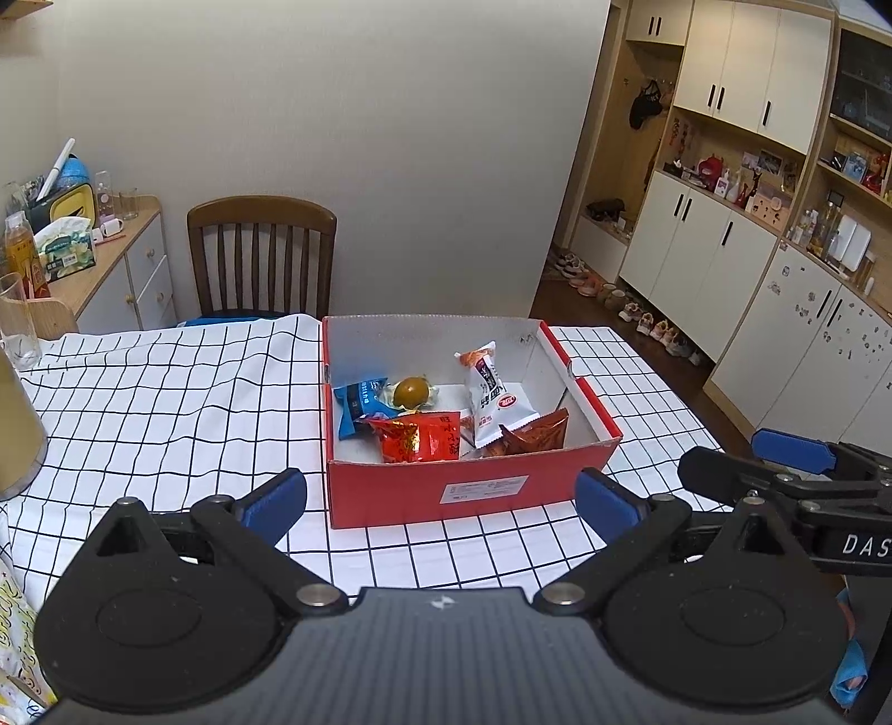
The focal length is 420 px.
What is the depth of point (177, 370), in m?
0.48
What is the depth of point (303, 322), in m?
0.59
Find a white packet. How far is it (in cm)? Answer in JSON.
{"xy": [489, 392], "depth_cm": 44.9}
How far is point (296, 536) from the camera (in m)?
0.35
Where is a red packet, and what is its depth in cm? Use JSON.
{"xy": [420, 443], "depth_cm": 39.2}
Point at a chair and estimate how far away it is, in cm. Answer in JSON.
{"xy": [262, 211], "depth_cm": 100.2}
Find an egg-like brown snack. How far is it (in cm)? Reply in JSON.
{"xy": [411, 392], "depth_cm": 49.7}
